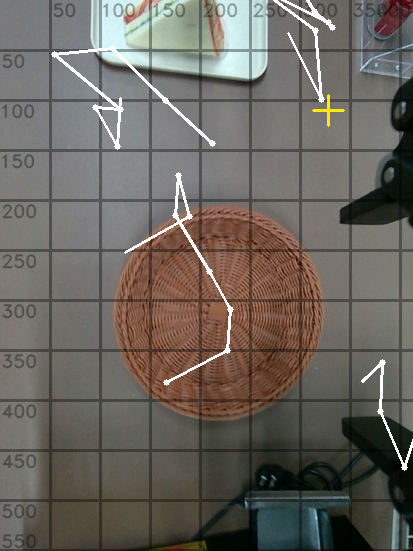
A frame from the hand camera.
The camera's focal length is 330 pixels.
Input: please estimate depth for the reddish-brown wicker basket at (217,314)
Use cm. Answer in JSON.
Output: {"value_cm": 49.7}
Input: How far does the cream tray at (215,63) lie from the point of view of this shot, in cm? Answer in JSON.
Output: {"value_cm": 51.0}
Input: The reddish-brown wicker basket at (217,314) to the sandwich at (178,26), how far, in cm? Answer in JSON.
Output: {"value_cm": 42.5}
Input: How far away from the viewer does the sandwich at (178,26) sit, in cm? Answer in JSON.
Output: {"value_cm": 48.6}
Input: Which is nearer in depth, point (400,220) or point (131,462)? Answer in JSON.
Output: {"value": "point (131,462)"}
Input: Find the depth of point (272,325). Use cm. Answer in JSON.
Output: {"value_cm": 51.3}
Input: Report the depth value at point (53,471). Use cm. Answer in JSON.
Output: {"value_cm": 46.7}
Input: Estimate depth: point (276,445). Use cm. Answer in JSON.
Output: {"value_cm": 52.4}
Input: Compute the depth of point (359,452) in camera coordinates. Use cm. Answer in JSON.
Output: {"value_cm": 54.8}
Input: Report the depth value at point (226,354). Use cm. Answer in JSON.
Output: {"value_cm": 50.0}
